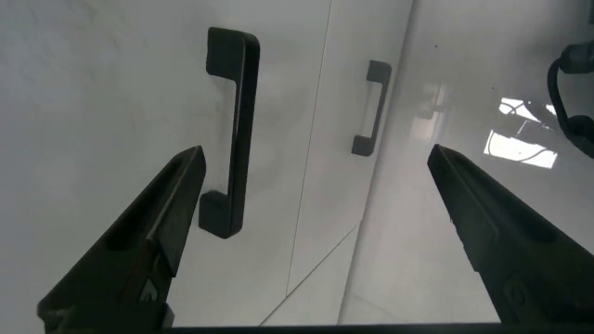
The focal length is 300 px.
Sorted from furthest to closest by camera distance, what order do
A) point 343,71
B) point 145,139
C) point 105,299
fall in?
point 343,71 → point 145,139 → point 105,299

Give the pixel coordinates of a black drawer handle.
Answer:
(242, 139)

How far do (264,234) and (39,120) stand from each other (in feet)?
0.497

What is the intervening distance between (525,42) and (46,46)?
19.23 inches

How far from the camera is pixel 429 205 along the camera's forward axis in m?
0.482

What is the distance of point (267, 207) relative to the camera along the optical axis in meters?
0.210

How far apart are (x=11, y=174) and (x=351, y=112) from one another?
24.1cm

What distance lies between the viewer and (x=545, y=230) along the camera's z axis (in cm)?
7.8

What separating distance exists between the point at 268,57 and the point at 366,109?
0.165 m

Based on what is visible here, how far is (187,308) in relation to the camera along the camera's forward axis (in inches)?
6.85

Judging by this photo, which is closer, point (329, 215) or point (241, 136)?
point (241, 136)

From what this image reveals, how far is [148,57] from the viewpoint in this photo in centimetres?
11.3

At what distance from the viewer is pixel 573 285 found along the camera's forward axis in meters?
0.064

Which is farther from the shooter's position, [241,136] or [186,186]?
[241,136]

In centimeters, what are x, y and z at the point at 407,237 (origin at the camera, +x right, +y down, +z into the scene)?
(19.6, 11.6, 51.1)

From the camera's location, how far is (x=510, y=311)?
78 mm

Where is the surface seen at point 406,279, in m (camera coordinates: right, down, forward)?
(0.201, 0.196, 0.527)

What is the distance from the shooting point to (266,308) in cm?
25.3
